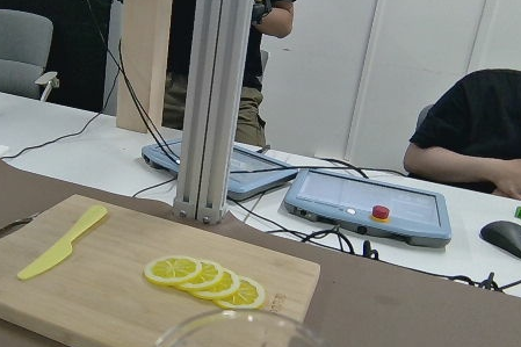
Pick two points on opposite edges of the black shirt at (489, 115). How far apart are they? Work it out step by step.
True size ≈ 25.3 cm
Endpoints: (485, 157), (494, 69)
Size in the image = √((494 − 485)² + (157 − 69)²) = 88 px
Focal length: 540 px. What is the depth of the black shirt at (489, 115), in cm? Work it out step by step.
Depth = focal length × true size ÷ size in the image = 540 × 25.3 ÷ 88 = 155.2 cm
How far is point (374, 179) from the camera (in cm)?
119.0
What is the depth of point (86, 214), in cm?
64.9
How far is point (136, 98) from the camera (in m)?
1.321
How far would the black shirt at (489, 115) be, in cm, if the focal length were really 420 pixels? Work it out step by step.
Depth = focal length × true size ÷ size in the image = 420 × 25.3 ÷ 88 = 120.8 cm
